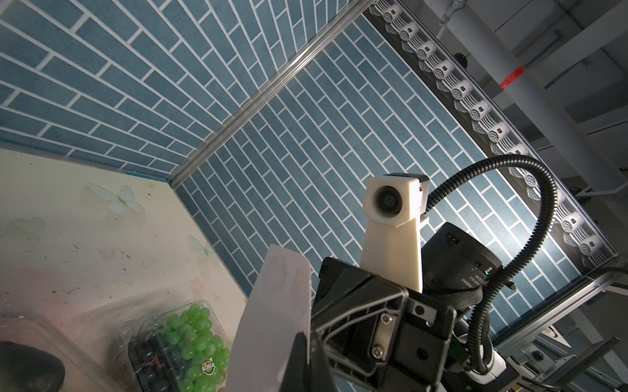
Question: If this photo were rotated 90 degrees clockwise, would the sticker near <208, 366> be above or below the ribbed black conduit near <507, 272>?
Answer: above

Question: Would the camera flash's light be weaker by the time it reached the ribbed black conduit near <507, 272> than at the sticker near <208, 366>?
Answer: no

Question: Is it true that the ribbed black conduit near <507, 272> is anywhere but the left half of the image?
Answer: yes

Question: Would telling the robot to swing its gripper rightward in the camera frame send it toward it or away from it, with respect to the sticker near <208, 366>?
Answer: away from it

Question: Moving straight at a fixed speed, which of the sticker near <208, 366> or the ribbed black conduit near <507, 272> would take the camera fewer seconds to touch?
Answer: the ribbed black conduit

